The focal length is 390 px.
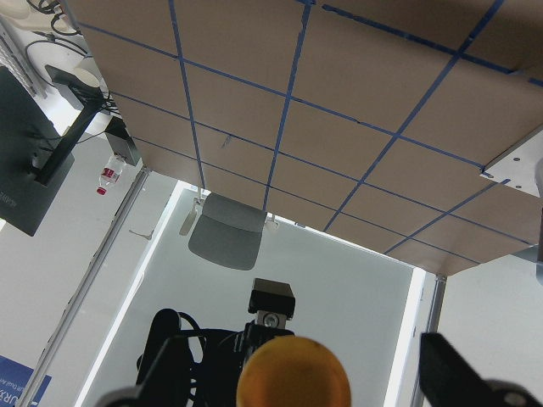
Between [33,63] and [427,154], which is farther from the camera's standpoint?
[33,63]

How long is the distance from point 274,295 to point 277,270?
2238 millimetres

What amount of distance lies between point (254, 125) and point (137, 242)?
1.795m

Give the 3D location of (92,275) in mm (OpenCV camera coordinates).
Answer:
(-611, 242, 1329)

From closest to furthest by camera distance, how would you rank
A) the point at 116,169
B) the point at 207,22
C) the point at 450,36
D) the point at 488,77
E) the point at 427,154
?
the point at 450,36 → the point at 488,77 → the point at 207,22 → the point at 427,154 → the point at 116,169

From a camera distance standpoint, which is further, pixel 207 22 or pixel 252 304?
pixel 207 22

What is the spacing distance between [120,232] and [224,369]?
1.222 metres

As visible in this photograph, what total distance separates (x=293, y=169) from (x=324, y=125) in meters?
0.252

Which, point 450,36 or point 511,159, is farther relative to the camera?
point 511,159

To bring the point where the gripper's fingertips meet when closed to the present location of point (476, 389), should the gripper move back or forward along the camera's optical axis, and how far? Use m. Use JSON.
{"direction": "back", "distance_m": 0.050}

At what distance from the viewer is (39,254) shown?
2458 mm

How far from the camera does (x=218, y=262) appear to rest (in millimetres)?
2362

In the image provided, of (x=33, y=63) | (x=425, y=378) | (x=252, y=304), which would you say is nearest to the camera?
(x=425, y=378)

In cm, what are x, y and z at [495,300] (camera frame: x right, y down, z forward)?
(142.9, 62.4, 252.6)

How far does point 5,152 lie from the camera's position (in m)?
1.071

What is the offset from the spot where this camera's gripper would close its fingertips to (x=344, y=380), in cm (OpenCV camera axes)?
(2.0, 2.1, 1.5)

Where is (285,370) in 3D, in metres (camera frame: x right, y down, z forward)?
(0.005, 0.074, 0.174)

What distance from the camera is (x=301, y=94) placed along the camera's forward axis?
80.4cm

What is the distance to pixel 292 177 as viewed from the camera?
116.0 cm

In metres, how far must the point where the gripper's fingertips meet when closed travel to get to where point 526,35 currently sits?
0.574

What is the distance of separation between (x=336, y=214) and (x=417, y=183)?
369 mm

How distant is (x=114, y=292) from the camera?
243.4 centimetres

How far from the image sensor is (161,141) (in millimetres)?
1238

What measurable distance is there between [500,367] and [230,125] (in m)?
2.407

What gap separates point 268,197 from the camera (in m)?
1.364

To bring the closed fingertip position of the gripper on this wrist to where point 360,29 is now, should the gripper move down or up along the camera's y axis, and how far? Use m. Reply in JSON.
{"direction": "up", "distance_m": 0.329}

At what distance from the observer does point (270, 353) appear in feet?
0.593
